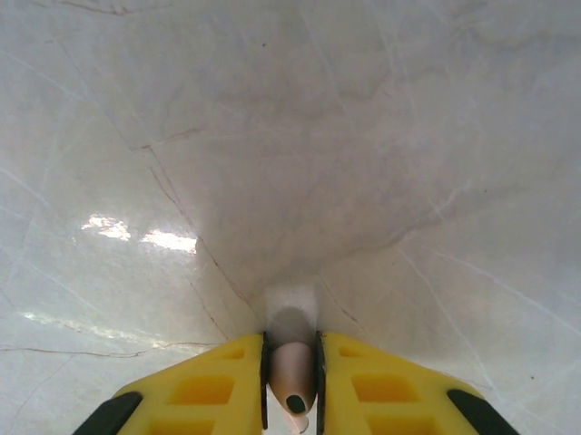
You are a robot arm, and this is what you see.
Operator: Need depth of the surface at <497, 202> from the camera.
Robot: The z-distance from the camera to the surface at <497, 202> is 7.4 centimeters.
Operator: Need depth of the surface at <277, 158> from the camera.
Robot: The z-distance from the camera to the surface at <277, 158> is 7.1 centimeters.
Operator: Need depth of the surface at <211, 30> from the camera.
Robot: The z-distance from the camera to the surface at <211, 30> is 6.2 centimeters.
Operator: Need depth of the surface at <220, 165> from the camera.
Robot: The z-distance from the camera to the surface at <220, 165> is 7.2 centimeters.
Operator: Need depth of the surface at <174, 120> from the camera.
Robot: The z-distance from the camera to the surface at <174, 120> is 6.9 centimeters.
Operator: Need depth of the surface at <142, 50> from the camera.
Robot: The z-distance from the camera to the surface at <142, 50> is 6.3 centimeters.
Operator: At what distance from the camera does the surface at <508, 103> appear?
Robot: The depth of the surface at <508, 103> is 6.5 centimeters.
